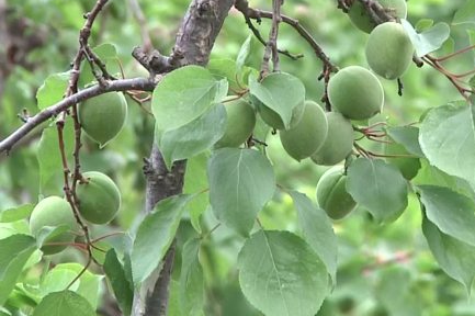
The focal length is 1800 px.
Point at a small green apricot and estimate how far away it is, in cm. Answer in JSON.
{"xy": [306, 133], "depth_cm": 118.0}
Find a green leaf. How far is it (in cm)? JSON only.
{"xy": [466, 133], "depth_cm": 115.0}
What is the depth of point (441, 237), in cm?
124.1
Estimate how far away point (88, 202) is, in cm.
130.2
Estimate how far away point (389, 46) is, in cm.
119.6
